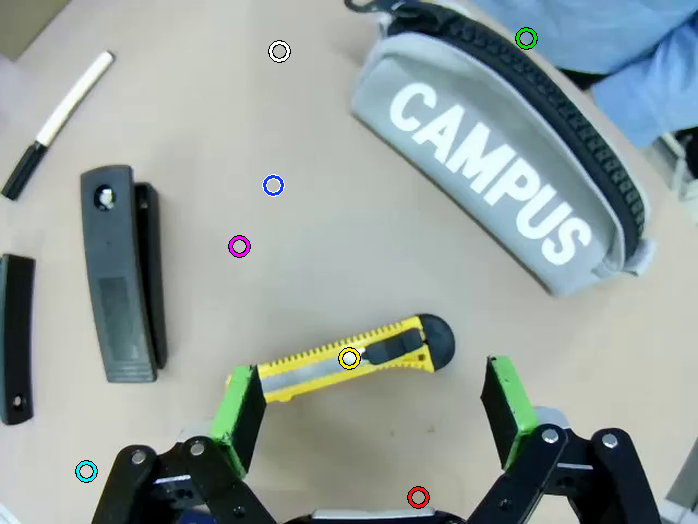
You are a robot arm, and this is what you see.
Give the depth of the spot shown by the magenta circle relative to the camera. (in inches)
9.6

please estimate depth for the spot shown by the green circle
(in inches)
12.8

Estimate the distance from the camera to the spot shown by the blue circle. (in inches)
9.8

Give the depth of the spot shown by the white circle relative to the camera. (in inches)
10.2

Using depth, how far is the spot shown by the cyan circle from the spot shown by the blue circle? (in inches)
9.6

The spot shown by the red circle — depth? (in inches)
9.4

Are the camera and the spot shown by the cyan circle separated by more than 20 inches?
No

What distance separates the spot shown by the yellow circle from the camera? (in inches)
9.4

